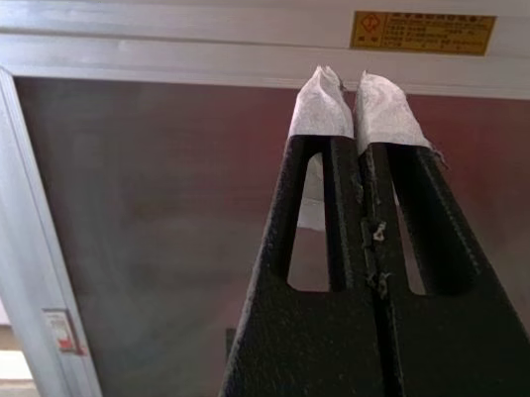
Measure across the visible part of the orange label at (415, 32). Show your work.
Physical span ≈ 8.7 cm
Edge pixels: (351, 30), (492, 36)
Span in the image = sqrt((492 - 351)^2 + (36 - 30)^2) = 141 px
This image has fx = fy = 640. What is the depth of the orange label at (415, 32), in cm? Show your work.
Distance = focal length * physical span / span in the image = 640 * 8.7 / 141 = 39.5 cm
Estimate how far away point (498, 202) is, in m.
0.496
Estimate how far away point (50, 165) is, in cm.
48.3
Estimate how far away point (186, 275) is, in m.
0.567
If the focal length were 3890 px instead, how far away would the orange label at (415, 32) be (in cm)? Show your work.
Distance = focal length * physical span / span in the image = 3890 * 8.7 / 141 = 240.0 cm
